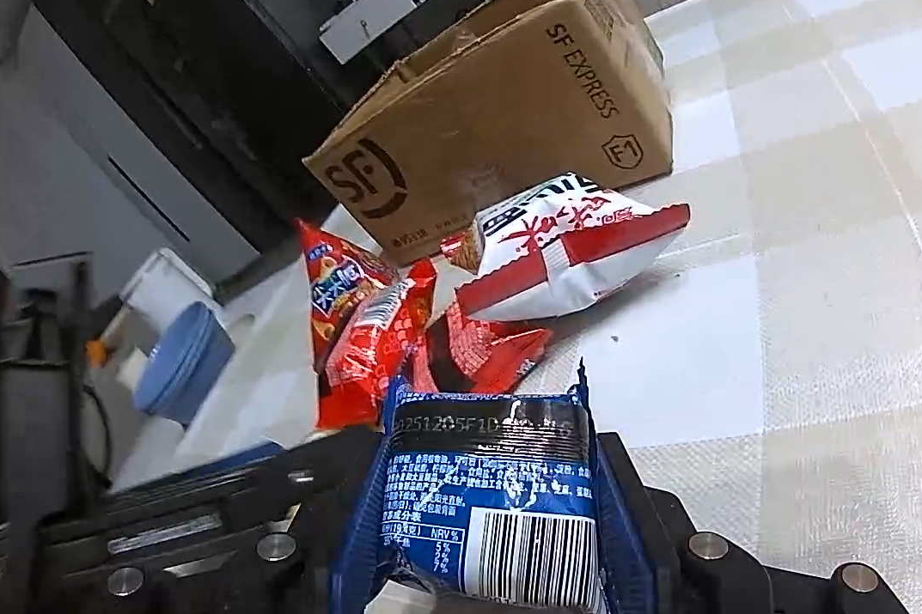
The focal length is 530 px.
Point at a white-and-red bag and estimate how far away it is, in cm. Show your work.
Pixel: (548, 252)
Edge pixels: (456, 294), (648, 207)
Size in the image = √((648 - 456)² + (294 - 207)²) = 211 px
Actual size ≈ 8.0 cm
Distance from the camera = focal length · actual size / size in the image = 530 · 8.0 / 211 = 20.1 cm
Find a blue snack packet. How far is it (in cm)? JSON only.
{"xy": [491, 511], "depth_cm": 9.7}
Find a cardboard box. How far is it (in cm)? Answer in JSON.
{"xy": [548, 81], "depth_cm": 23.8}
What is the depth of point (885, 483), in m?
0.108
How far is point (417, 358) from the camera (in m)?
0.232
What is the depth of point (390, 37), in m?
1.899
